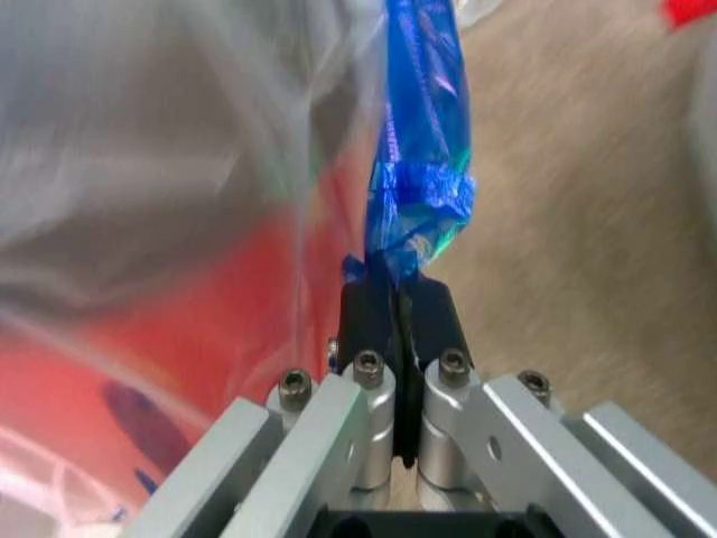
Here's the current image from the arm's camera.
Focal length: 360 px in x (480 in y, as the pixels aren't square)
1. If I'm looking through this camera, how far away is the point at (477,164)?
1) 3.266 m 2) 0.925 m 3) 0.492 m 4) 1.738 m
3
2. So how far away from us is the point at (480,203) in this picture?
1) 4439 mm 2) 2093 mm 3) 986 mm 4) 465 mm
4
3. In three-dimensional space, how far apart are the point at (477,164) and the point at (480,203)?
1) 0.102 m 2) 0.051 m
2
